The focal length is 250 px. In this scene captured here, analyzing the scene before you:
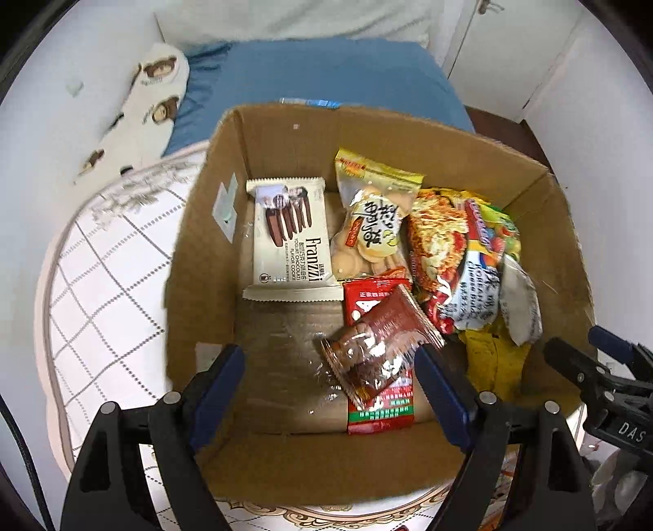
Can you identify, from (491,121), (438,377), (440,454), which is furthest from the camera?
(491,121)

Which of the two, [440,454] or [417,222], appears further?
[417,222]

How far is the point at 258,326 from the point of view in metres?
0.203

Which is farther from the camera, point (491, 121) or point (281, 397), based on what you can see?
point (491, 121)

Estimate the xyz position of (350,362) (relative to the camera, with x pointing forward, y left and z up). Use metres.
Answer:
(0.178, -0.017, -0.065)

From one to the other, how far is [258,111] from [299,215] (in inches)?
3.64

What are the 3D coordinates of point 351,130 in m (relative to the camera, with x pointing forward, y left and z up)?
(0.175, -0.019, 0.115)

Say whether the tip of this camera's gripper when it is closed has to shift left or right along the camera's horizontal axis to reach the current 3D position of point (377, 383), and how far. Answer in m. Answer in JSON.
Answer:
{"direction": "right", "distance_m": 0.038}

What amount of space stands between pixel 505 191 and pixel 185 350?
33.5cm

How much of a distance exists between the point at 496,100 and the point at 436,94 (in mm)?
1120

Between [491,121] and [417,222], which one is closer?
[417,222]

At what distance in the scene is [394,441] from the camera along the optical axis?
0.157 meters

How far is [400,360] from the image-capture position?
181 mm

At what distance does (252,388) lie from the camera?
0.614 feet

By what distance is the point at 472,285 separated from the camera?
0.642 feet

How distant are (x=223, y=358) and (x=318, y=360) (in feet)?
0.382

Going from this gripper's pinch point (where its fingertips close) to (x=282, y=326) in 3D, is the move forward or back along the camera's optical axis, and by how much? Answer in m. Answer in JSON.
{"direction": "forward", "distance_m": 0.075}

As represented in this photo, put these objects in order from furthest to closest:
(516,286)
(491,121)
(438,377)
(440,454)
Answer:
(491,121) > (516,286) > (440,454) > (438,377)

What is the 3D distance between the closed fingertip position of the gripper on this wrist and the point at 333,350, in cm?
5.4

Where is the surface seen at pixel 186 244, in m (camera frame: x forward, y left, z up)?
(0.120, 0.077, 0.016)

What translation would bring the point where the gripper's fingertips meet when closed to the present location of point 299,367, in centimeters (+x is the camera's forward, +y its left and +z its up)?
(6.7, 2.3, -4.1)

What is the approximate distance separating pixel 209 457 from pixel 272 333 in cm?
11.4

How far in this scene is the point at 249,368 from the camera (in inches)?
7.59

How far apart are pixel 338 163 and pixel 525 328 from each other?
0.719 ft

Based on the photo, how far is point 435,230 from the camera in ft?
0.699

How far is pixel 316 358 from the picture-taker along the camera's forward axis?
200 millimetres

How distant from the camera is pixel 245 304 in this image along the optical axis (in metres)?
0.206
